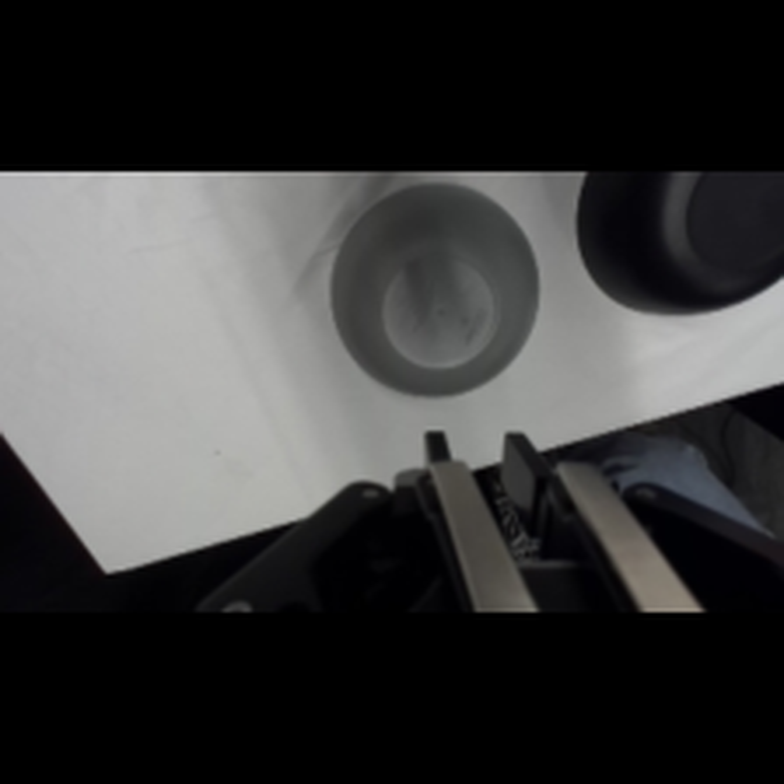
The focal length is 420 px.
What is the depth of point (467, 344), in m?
0.317
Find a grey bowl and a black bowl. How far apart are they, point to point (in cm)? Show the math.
Grey bowl: pixel (435, 288), depth ≈ 30.3 cm
Black bowl: pixel (656, 239), depth ≈ 30.4 cm
Difference across the image ≈ 16.3 cm
Depth difference = 30.4 − 30.3 = 0.1 cm
Straight-line distance = √(difference across the image² + depth difference²) = √(16.3² + 0.1²) = 16.3 cm
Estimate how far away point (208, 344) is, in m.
0.379
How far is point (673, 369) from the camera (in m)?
0.389
